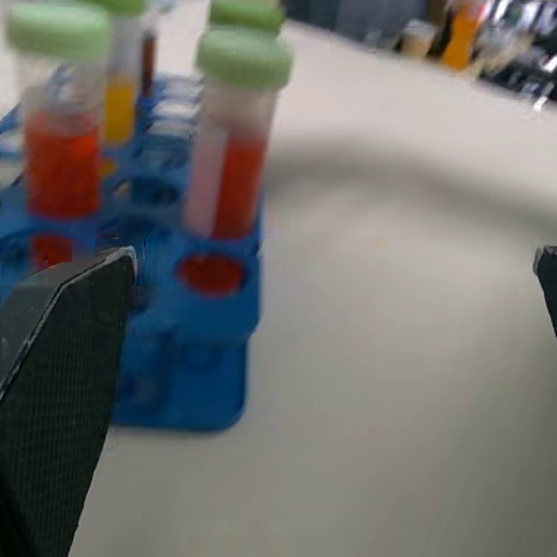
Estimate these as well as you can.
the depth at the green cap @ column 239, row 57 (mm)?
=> Around 195 millimetres.
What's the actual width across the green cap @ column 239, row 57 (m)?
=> I'd say 0.033 metres.
